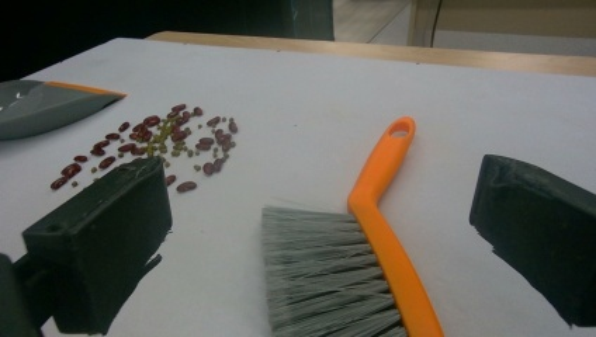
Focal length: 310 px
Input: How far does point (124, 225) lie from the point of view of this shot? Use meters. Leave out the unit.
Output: 0.07
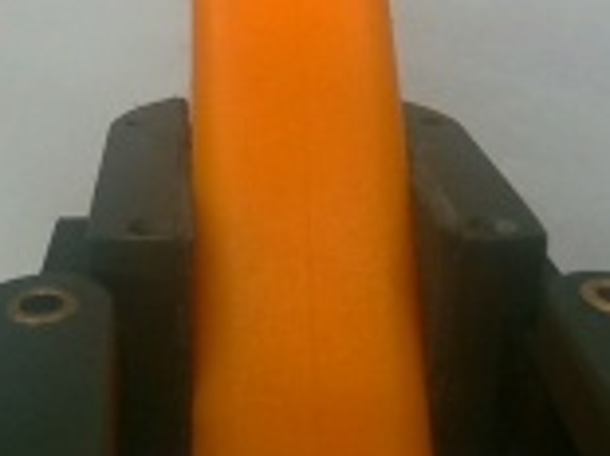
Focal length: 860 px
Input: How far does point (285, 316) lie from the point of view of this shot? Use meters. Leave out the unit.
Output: 0.08
